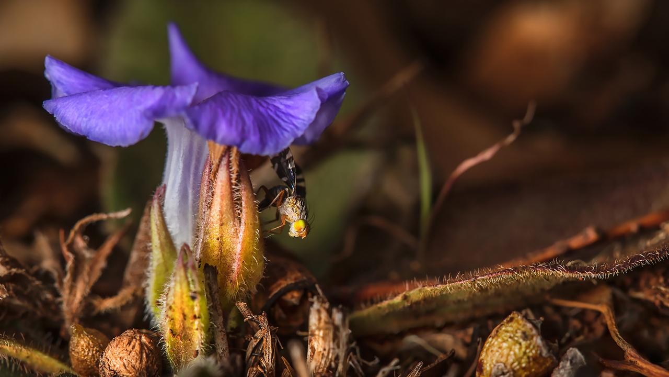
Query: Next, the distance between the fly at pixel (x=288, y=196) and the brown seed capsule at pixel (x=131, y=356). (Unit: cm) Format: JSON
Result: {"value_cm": 1.8}
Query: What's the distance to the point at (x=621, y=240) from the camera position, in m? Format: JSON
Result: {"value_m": 0.082}
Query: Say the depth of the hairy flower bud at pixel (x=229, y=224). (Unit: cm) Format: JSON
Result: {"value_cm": 7.0}
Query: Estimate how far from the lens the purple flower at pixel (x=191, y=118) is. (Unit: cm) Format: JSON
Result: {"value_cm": 6.4}
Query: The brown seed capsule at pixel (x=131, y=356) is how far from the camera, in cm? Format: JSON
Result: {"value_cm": 6.8}
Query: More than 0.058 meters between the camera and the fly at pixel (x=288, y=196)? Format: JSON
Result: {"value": true}
